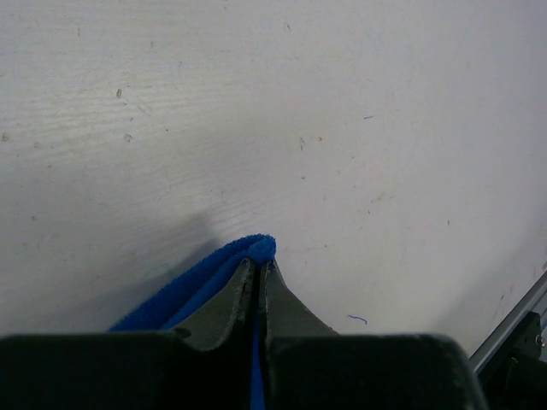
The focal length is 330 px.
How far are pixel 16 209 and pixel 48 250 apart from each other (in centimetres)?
1.9

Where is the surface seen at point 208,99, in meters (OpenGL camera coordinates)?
(-0.035, 0.053, -0.164)

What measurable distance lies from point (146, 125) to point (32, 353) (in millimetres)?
131

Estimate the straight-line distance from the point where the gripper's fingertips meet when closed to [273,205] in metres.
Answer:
0.050

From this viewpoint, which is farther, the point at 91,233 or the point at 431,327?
the point at 431,327

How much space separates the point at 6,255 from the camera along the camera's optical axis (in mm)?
123

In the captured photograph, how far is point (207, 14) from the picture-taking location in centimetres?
15.9

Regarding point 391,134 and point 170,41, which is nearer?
point 170,41

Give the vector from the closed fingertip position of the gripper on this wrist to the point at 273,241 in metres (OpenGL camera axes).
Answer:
(0.005, 0.008, -0.011)

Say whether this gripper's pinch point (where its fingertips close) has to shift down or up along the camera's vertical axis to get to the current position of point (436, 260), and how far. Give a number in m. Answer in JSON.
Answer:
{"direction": "down", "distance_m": 0.023}

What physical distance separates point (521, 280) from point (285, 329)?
466 mm

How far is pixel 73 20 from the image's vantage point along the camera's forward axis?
0.129m

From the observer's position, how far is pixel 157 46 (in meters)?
0.148

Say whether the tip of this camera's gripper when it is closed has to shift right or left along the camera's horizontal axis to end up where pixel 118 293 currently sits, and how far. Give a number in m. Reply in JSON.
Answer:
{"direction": "left", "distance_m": 0.063}

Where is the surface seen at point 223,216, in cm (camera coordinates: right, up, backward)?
(-2.9, -0.5, -17.3)

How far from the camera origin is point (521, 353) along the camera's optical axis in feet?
1.284

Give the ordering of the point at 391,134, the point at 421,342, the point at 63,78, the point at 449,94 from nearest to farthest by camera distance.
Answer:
the point at 421,342
the point at 63,78
the point at 391,134
the point at 449,94

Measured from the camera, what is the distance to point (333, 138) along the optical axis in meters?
0.214

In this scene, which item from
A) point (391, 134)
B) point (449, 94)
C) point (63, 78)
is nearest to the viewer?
point (63, 78)

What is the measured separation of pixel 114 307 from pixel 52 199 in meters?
0.053

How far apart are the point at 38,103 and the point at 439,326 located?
34.1 cm

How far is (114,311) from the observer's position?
0.146 metres

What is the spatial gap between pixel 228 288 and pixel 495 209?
35.6cm

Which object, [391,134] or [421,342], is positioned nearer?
[421,342]

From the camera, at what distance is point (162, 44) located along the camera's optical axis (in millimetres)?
149

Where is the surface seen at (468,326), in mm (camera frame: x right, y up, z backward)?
(199, -125, -346)

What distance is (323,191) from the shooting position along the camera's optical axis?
212 mm
